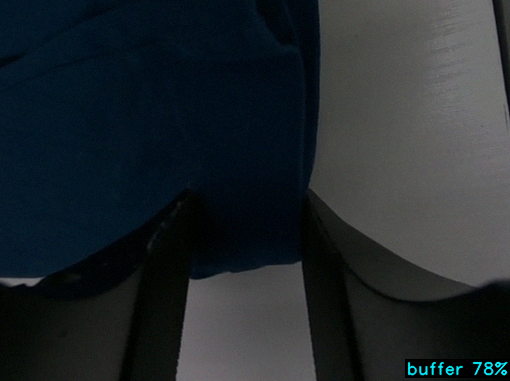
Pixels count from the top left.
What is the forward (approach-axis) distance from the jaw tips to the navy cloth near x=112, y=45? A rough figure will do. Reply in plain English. 33 millimeters from the fingertips.
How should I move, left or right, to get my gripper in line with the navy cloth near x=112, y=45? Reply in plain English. The answer is left.
